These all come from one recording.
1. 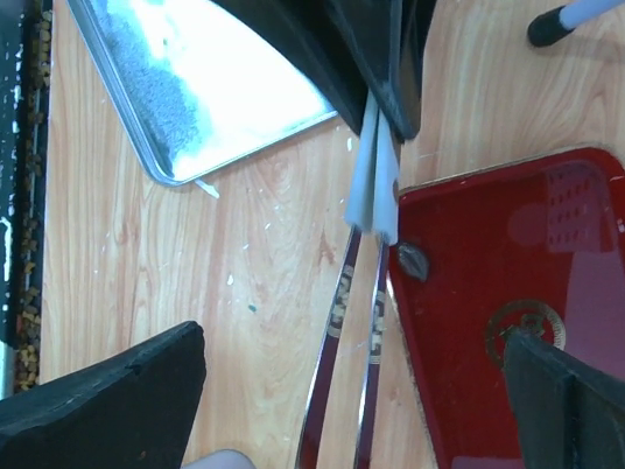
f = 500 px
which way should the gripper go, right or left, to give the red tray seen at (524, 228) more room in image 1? left
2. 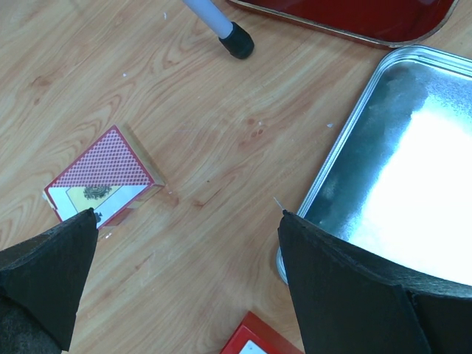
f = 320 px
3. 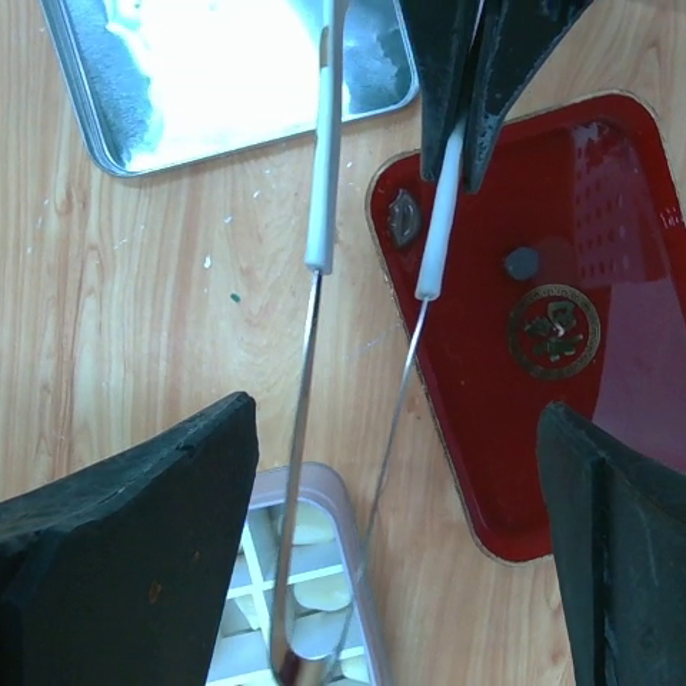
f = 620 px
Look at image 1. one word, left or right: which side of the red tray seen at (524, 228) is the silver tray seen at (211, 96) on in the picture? left
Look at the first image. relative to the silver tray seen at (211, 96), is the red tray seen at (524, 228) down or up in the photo down
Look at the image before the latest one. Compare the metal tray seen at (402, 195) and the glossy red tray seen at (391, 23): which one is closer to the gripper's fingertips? the metal tray
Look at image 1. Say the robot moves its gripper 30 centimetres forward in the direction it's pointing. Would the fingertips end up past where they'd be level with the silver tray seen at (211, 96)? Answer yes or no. yes
